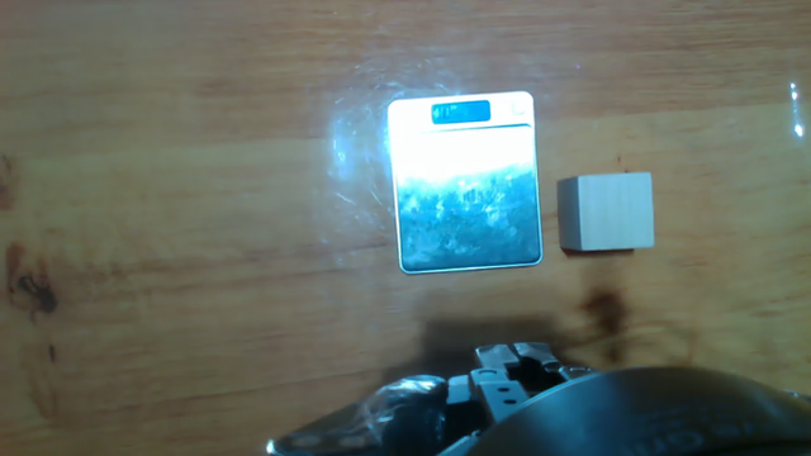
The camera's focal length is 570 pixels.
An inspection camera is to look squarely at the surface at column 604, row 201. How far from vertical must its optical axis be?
1°
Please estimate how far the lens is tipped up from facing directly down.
1°
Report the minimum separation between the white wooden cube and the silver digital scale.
1.3 cm
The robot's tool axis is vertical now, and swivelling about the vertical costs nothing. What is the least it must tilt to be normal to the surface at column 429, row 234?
2°
